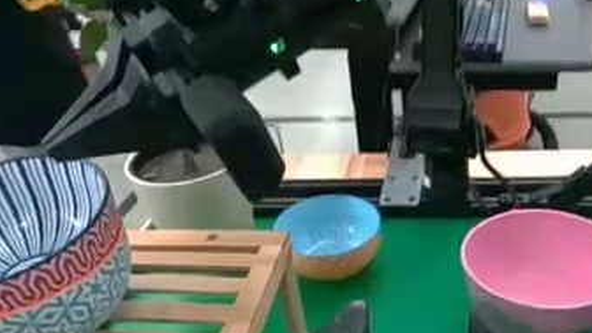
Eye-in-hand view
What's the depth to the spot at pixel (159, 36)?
About 12.8 inches.
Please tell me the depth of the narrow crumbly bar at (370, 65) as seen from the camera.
No narrow crumbly bar in this image.
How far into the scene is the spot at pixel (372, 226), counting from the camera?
About 24.7 inches.
